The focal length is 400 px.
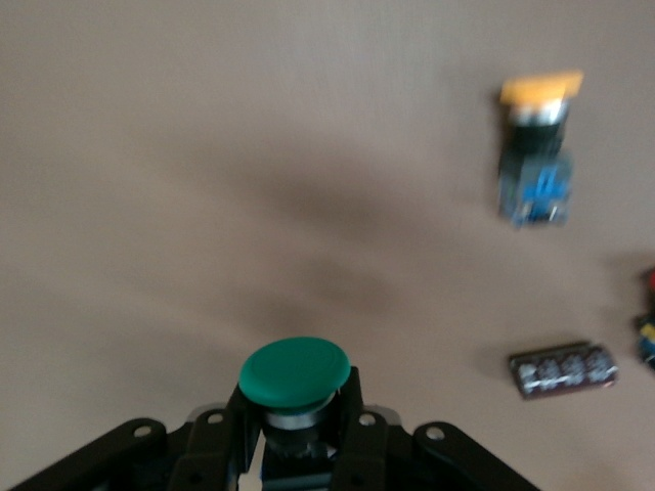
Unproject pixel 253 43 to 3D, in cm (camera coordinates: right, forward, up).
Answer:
(-4.6, 23.8, 12.3)

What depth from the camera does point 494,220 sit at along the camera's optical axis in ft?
0.867

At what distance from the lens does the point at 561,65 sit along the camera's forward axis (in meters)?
0.232

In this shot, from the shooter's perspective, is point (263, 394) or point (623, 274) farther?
point (623, 274)

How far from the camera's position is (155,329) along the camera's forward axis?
1.008 ft

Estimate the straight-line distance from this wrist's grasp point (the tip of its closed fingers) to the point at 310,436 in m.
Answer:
0.032

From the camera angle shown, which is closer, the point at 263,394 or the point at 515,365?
the point at 263,394

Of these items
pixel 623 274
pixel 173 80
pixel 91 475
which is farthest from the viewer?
pixel 623 274

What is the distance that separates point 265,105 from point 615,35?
0.208 m

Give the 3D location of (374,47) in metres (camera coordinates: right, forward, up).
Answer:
(0.026, 0.235, 0.119)

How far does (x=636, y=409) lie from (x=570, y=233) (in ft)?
0.527

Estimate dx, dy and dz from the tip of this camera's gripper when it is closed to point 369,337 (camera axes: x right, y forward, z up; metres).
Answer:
(0.041, 0.134, -0.008)

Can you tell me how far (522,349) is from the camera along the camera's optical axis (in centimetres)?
29.4

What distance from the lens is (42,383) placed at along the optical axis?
33.0cm

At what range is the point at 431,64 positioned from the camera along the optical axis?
0.236 metres

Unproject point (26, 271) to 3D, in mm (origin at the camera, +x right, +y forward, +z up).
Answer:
(-230, 297, -19)

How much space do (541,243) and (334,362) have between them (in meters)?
0.196

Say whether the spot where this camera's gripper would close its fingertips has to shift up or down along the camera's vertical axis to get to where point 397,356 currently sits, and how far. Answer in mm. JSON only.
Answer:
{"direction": "down", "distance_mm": 24}

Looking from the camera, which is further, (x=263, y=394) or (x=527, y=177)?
(x=527, y=177)

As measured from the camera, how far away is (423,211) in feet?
0.869

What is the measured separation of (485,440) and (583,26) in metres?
0.303

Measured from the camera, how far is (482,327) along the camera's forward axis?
0.290m

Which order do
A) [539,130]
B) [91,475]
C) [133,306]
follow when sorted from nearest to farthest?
[91,475] → [539,130] → [133,306]

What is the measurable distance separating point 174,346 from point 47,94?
19.6cm

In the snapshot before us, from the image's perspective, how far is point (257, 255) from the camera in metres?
0.282

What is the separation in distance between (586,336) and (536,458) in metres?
0.119

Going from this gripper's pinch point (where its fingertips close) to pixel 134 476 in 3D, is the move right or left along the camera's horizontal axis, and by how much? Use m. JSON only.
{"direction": "left", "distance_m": 0.039}
